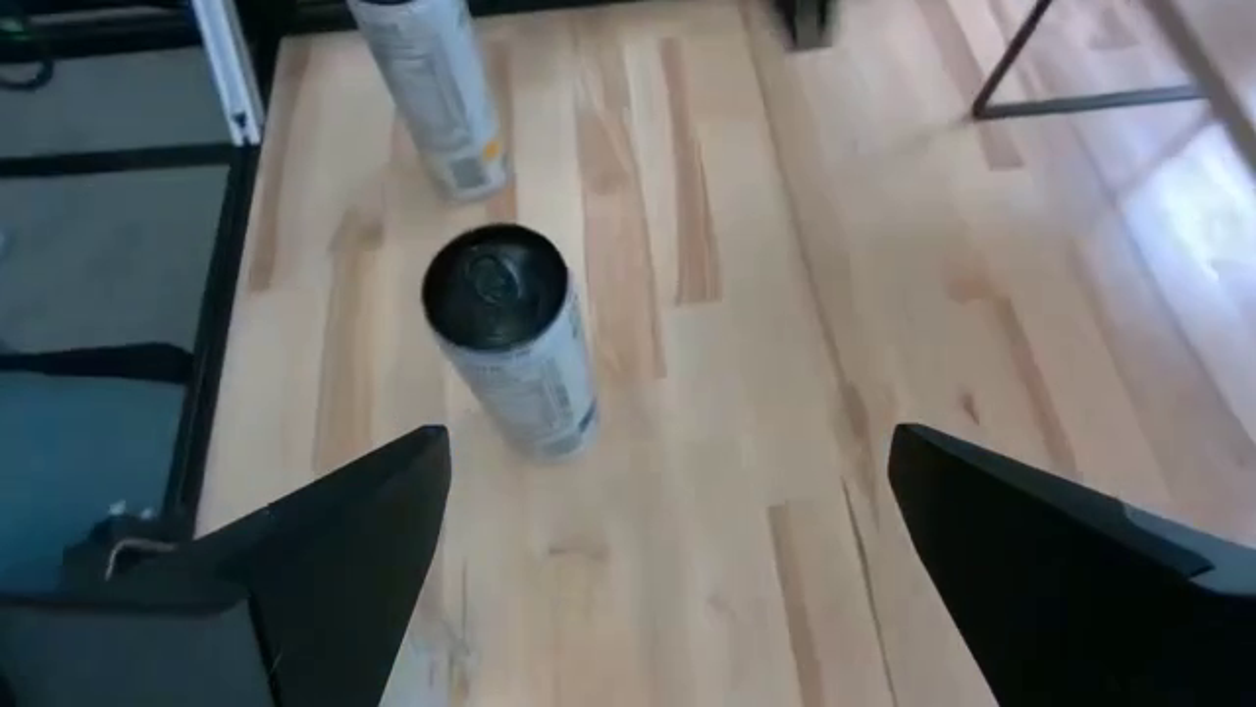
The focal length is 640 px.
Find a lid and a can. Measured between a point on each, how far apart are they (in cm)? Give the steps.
Lid: pixel (495, 281), depth ≈ 23.7 cm
Can: pixel (428, 97), depth ≈ 35.4 cm
Difference in the image plane ≈ 13.0 cm
Depth difference = 35.4 − 23.7 = 11.7 cm
Distance = √(difference in the image plane² + depth difference²) = √(13.0² + 11.7²) = 17.5 cm
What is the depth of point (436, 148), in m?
0.391
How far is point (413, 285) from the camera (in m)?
0.415
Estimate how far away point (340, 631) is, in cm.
7.2
